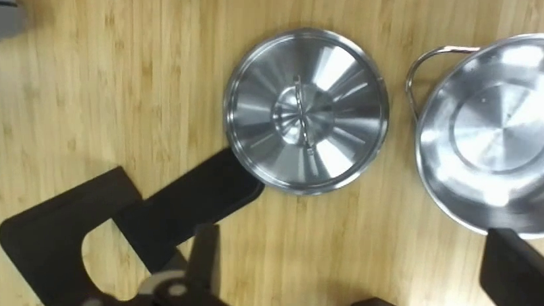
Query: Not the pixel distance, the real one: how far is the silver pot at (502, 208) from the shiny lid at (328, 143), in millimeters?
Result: 126mm.
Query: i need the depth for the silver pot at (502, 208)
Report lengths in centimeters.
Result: 32cm.
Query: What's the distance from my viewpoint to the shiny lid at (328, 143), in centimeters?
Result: 36cm.
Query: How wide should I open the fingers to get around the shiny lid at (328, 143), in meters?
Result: 0.12m.
